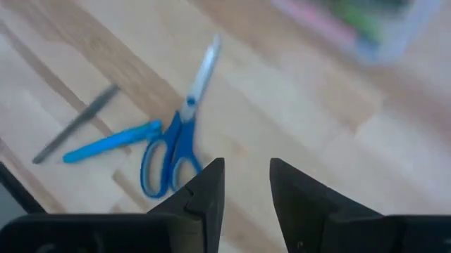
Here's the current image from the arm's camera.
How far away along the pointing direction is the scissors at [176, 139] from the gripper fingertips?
~14.1 cm

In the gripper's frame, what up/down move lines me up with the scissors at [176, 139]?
4.6 cm down

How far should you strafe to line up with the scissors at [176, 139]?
6.7 cm left

